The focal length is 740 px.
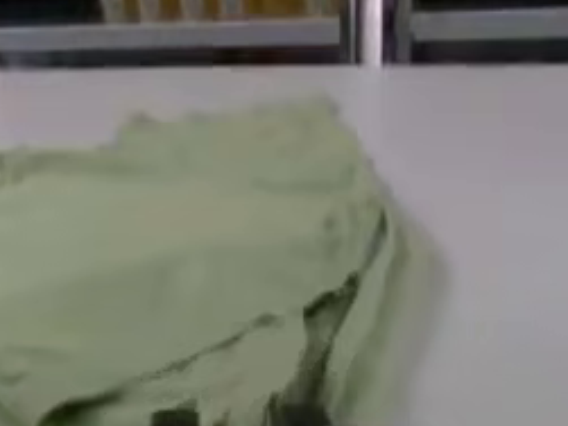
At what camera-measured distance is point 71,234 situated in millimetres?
419

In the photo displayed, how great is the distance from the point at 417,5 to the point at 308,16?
16.9 cm

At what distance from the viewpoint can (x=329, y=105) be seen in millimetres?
592

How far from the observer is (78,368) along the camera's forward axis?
0.991ft

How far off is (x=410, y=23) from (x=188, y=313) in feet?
3.030

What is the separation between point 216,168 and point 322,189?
0.081m

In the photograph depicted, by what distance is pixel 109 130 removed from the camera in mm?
593

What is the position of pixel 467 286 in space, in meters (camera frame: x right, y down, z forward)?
(0.087, 0.036, 0.364)

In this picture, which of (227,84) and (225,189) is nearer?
(225,189)

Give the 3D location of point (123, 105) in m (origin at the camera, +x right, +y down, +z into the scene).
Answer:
(-0.141, -0.093, 0.644)

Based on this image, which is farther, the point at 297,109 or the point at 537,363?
the point at 297,109

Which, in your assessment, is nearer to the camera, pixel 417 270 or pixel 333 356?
pixel 333 356

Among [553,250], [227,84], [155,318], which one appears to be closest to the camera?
[155,318]

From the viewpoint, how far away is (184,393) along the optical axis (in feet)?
0.942

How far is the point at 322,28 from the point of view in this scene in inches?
47.16

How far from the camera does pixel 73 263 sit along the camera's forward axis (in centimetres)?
38.6

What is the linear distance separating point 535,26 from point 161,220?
0.873 m

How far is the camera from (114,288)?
36.2 cm

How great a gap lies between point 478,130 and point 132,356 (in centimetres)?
32.8

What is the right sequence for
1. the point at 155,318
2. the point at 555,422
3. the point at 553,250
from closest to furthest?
the point at 555,422 < the point at 155,318 < the point at 553,250

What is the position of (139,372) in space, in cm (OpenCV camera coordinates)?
(-6.0, 6.6, 29.9)

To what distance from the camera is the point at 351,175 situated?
47.3 cm
